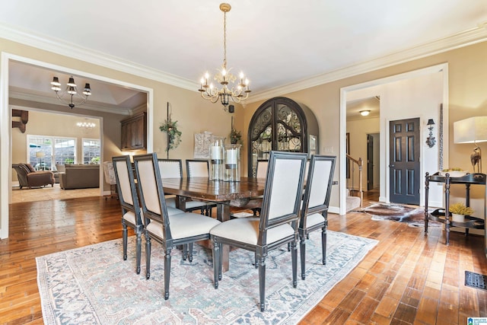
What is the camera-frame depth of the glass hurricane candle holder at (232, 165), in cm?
235.2
